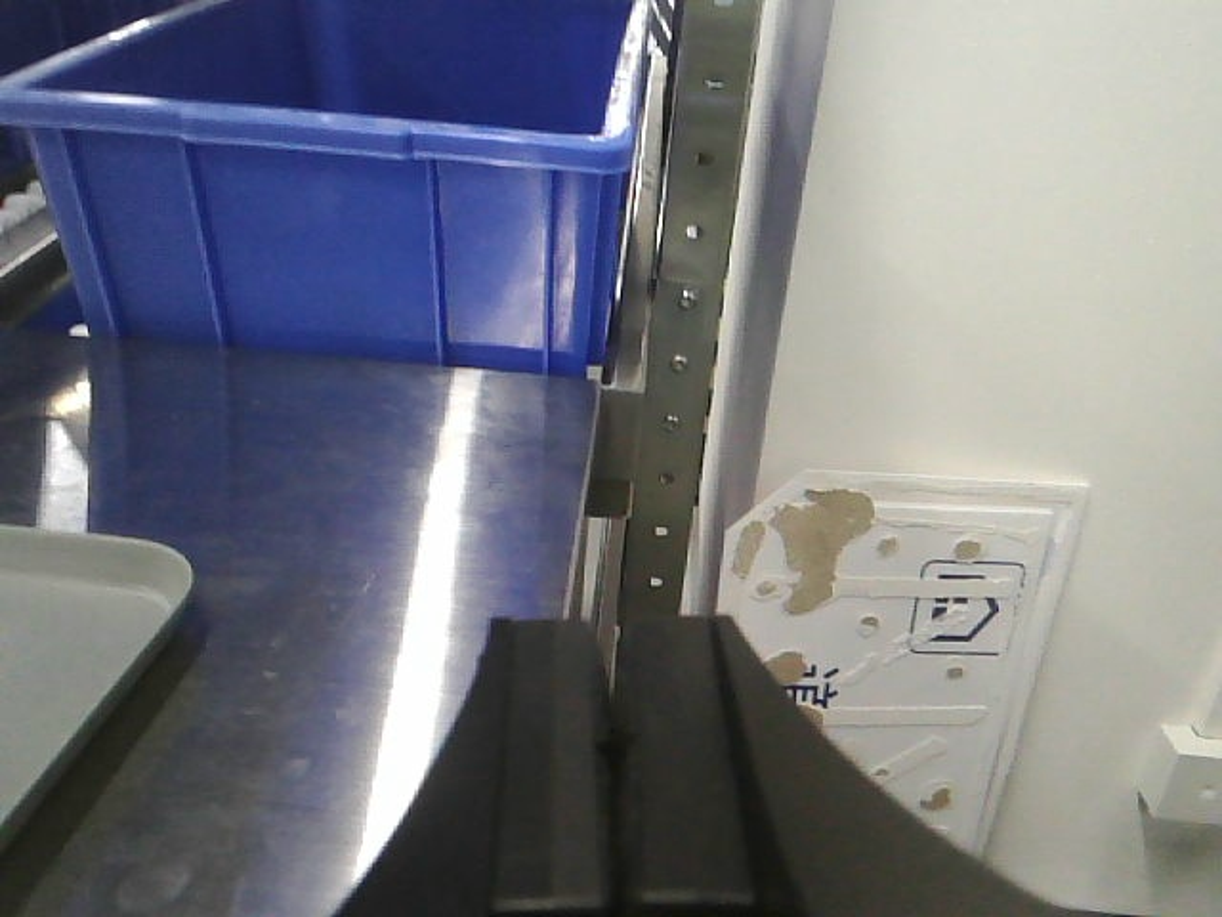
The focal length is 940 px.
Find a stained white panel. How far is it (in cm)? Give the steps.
Location: (898, 612)
Endpoints: (723, 572), (1038, 671)
Size in pixels = √((1038 - 723)² + (671 - 572)²) = 330 px
Actual size ≈ 32.5 cm
Depth = focal length · actual size / size in pixels = 940 · 32.5 / 330 = 92.6 cm
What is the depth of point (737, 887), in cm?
7.4
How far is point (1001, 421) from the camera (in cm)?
82.6
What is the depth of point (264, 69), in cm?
81.3
